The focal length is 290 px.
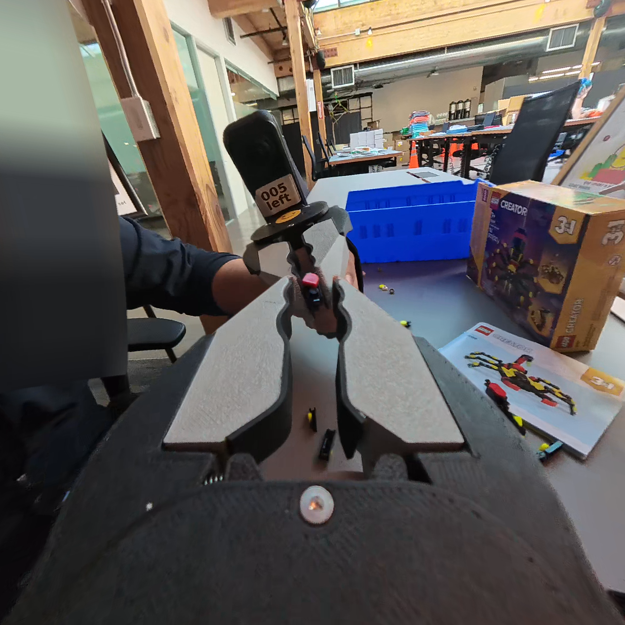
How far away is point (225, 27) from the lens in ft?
15.015

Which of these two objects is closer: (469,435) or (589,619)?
(589,619)

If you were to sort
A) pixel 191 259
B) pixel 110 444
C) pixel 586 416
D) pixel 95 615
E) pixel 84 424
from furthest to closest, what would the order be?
pixel 191 259 → pixel 84 424 → pixel 586 416 → pixel 110 444 → pixel 95 615

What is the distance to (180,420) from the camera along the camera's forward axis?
6.9 cm

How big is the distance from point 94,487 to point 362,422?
5.6 centimetres

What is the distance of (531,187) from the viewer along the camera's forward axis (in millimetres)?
320

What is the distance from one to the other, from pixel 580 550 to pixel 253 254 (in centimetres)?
22.1

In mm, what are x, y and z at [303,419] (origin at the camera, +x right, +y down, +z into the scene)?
(-8, 96, 263)

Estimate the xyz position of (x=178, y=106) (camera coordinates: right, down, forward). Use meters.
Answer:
(-0.463, -0.716, 0.990)

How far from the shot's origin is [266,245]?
0.774ft

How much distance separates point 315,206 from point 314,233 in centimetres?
5.7

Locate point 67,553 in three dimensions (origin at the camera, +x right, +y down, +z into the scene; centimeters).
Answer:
(-4.0, 3.9, 4.8)

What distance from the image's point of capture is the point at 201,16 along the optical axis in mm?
3837

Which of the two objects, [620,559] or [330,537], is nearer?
[330,537]

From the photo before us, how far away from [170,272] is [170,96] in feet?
2.860

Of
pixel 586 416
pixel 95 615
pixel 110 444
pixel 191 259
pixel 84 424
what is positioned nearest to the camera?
pixel 95 615

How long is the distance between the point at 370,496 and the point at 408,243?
20.10 inches

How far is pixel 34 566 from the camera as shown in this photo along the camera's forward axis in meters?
0.268

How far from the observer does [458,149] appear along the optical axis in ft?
16.111

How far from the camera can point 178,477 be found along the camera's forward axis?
58 millimetres

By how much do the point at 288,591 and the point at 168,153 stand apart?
1251mm

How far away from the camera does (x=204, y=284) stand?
0.436m
